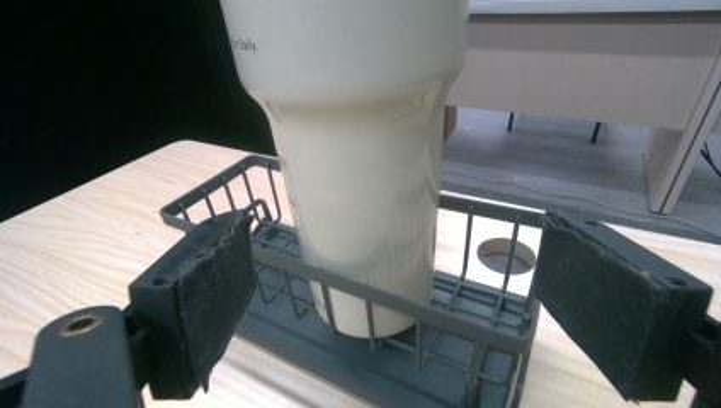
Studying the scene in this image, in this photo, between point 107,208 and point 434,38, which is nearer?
point 434,38

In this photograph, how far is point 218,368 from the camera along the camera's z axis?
260 mm

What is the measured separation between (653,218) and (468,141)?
933 mm

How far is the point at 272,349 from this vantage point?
261 mm

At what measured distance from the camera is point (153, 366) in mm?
67

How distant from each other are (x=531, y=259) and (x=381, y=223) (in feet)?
0.716

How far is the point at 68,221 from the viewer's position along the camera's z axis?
1.427 feet

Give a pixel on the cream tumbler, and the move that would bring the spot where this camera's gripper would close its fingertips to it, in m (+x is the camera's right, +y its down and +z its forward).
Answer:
[361, 160], offset (-0.008, -0.024, 0.034)

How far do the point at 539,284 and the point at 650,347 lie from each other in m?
0.033

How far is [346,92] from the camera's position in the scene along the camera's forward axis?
4.93 inches

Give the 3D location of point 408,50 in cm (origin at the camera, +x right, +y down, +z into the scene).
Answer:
(1.6, -5.1, 12.2)

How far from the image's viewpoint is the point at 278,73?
0.127m

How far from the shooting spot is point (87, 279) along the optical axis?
347 mm

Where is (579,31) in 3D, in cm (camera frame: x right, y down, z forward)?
(74.0, -58.2, 123.9)

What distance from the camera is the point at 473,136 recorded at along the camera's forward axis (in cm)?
211.6

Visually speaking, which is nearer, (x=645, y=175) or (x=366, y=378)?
(x=366, y=378)

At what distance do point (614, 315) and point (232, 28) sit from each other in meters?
0.142

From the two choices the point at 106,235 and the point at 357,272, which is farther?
the point at 106,235
